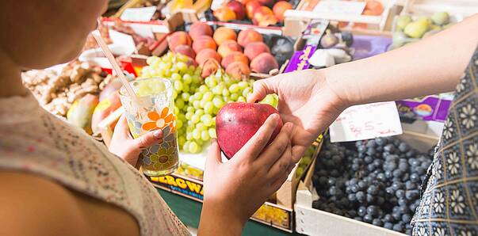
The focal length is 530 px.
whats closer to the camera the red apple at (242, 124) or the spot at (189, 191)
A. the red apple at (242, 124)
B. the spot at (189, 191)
A
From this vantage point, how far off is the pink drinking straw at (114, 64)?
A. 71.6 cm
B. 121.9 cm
A
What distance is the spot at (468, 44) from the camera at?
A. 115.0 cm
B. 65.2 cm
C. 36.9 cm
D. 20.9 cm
B
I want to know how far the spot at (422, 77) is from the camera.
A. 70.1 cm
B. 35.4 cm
A
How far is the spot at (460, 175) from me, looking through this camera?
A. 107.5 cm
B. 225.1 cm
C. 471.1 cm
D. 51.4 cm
D
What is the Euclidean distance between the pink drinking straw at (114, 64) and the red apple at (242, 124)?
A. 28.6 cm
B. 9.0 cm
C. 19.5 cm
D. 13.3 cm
C
